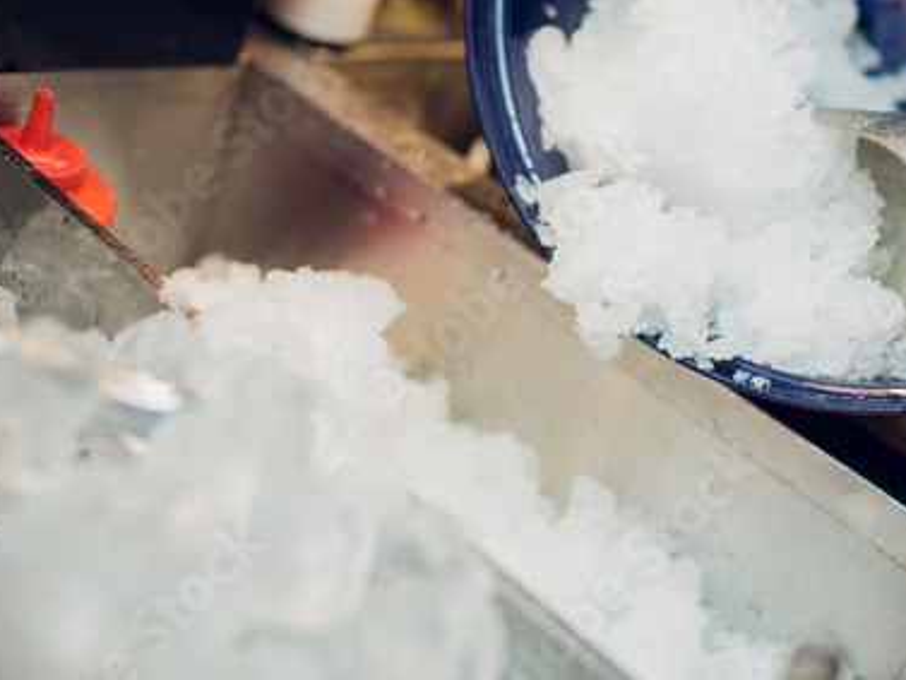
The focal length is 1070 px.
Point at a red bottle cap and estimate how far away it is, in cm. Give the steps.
Pixel: (61, 159)
Edges: (27, 121), (109, 224)
Apparent span = √((109 - 27)² + (224 - 121)²) = 132 px
Actual span ≈ 5.2 cm
Distance = focal length × actual span / apparent span = 1070 × 5.2 / 132 = 42.2 cm
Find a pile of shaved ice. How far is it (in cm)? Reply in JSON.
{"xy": [729, 154], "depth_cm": 39.7}
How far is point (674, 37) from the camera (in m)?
0.393
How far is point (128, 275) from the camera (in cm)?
33.5
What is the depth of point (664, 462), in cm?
44.7
